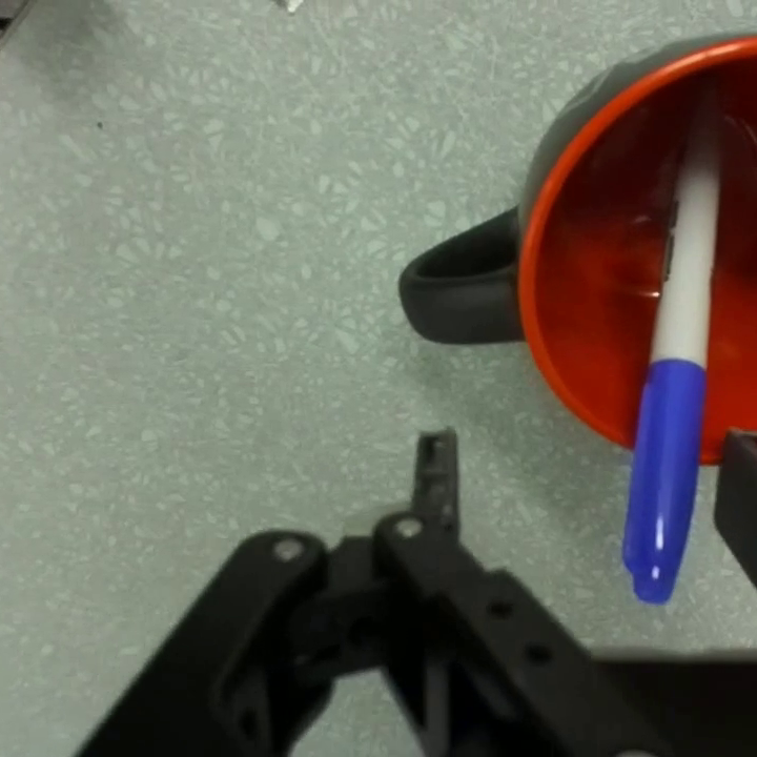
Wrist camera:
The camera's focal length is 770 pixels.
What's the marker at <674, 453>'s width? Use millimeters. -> ~12 millimeters
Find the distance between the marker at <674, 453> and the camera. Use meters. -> ~0.158 meters
